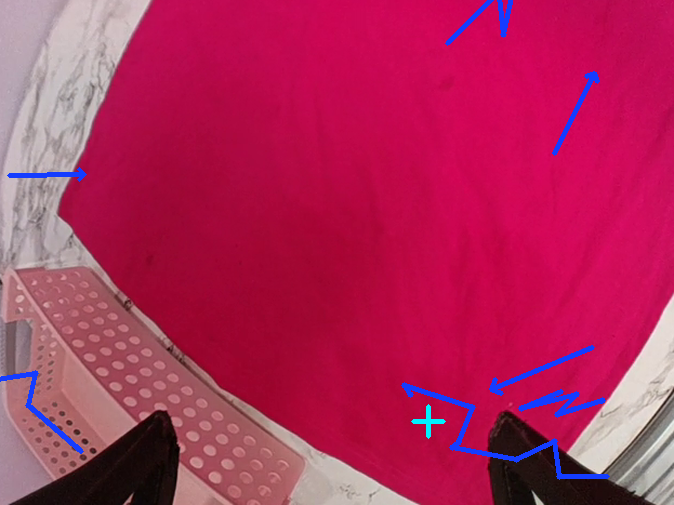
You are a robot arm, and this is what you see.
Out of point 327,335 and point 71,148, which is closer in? point 327,335
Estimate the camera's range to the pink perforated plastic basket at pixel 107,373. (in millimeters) 208
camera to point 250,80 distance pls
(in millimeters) 228
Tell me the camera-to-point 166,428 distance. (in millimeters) 88
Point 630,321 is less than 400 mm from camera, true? yep
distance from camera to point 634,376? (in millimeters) 176
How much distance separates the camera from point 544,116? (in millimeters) 180
